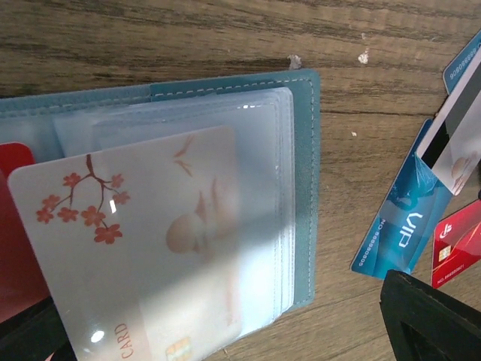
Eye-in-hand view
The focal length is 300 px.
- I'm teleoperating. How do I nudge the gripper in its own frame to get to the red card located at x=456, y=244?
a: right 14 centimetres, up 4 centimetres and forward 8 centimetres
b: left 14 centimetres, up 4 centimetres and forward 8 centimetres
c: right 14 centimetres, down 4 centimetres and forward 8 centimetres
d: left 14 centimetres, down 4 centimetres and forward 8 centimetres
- c
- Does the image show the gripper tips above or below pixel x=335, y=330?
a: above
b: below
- a
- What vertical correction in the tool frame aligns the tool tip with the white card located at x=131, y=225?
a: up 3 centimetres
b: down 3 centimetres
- a
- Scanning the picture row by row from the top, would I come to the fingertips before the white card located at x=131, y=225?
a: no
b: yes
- a
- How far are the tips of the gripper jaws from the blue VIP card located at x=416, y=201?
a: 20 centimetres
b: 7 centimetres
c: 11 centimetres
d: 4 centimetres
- c
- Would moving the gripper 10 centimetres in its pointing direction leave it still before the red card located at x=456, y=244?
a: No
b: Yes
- a
